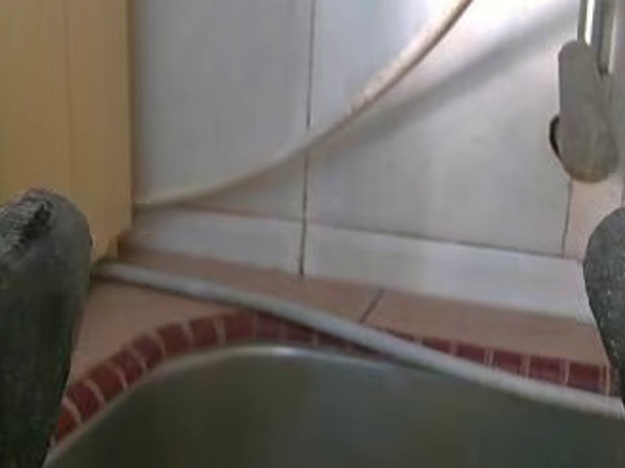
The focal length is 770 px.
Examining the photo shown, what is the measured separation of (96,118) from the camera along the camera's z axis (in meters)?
0.45

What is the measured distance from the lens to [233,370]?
0.42m

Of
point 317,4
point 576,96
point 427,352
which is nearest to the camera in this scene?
point 576,96

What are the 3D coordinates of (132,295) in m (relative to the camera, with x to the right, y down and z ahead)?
(-0.108, 0.036, 0.457)

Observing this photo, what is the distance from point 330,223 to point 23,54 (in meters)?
0.22

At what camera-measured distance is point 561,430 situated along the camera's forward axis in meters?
0.39

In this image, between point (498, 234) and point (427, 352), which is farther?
point (498, 234)

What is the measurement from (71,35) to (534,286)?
30.4 cm

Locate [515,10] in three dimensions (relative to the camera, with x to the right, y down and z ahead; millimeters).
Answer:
(113, -126, 431)

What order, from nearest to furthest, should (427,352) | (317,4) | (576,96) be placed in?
(576,96) → (427,352) → (317,4)

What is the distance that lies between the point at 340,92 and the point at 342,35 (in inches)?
1.37

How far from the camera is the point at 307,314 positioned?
43.3 cm

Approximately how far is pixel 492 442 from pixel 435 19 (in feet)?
0.73

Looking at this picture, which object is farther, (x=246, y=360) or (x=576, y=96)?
(x=246, y=360)

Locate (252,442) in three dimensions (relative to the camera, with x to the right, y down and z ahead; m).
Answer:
(-0.034, 0.114, 0.429)

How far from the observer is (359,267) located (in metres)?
0.50

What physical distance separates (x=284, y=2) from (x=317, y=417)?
24.9cm

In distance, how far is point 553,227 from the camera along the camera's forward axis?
456 millimetres

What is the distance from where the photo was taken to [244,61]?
48.6 cm

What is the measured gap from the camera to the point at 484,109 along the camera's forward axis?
17.72 inches

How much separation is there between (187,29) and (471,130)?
19.3cm

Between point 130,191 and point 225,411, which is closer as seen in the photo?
point 225,411

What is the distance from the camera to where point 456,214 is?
472mm
